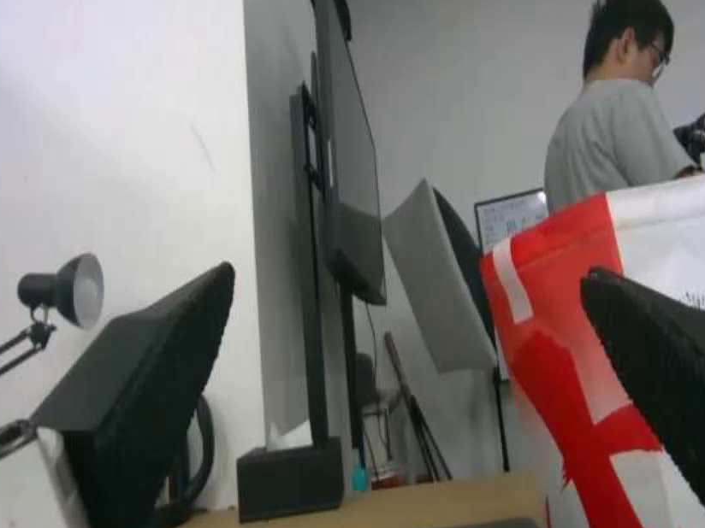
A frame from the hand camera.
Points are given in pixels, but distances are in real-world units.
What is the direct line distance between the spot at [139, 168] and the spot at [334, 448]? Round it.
0.74 meters.
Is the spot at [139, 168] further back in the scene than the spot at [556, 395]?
Yes.
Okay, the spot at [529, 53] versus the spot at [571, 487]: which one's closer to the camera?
The spot at [571, 487].
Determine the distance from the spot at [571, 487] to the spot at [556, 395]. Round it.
0.06 meters.
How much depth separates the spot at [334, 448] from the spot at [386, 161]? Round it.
2.33 meters.
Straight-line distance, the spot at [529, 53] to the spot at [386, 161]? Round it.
1.19 meters.
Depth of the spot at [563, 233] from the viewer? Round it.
0.34 meters.
